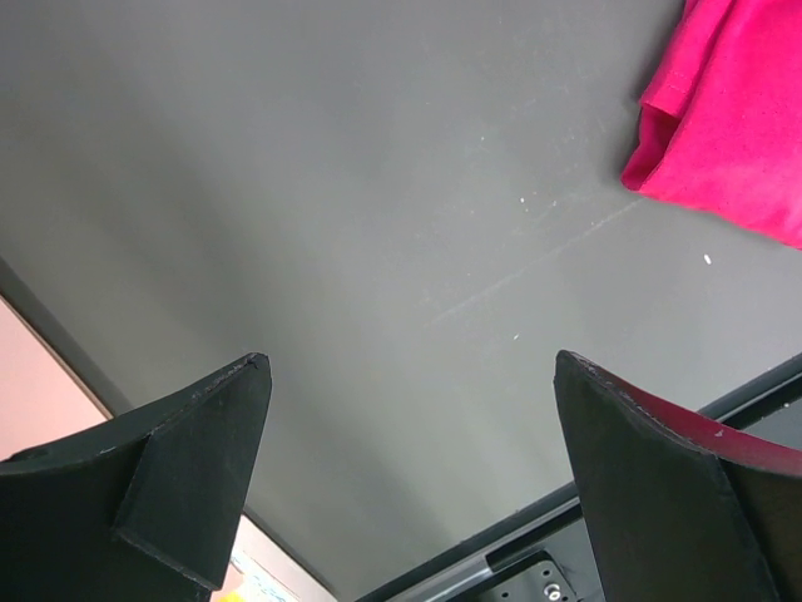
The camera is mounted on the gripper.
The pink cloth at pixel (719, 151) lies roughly 23.2 cm from the fingertips.
